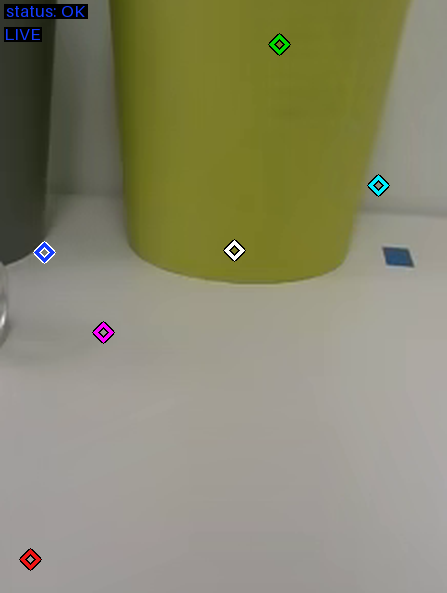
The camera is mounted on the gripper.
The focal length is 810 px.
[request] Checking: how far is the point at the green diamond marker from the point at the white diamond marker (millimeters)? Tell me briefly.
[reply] Approximately 125 millimeters.
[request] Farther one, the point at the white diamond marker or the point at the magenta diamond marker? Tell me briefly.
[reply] The point at the white diamond marker lies farther out.
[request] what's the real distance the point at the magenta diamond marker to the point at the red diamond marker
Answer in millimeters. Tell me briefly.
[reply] About 189 millimeters apart.
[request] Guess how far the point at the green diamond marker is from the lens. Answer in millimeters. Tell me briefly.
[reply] Roughly 462 millimeters from the viewpoint.
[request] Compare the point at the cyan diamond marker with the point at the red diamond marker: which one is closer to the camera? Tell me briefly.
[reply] The nearer one is the point at the red diamond marker.
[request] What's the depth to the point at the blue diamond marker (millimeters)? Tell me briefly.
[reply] Close to 559 millimeters.
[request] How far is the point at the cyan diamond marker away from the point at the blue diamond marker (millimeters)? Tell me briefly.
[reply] My estimate is 288 millimeters.
